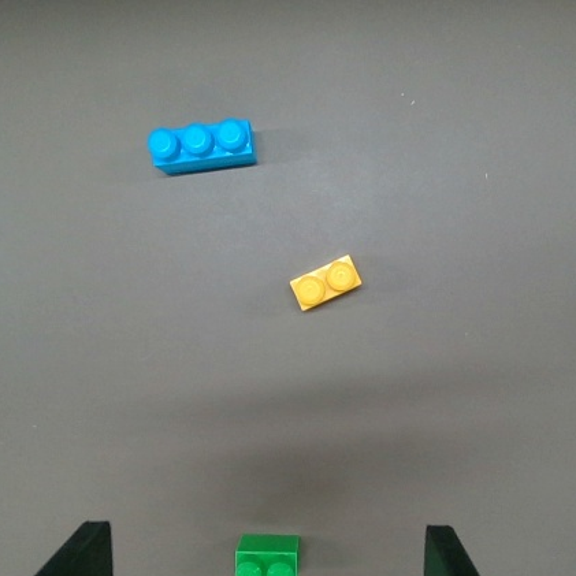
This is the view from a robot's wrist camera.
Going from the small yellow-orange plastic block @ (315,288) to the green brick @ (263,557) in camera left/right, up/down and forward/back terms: 5 cm to the left, 27 cm down and 3 cm forward.
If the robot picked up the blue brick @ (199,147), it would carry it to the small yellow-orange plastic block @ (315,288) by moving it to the right in the frame.
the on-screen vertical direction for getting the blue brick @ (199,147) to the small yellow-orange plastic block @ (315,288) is down
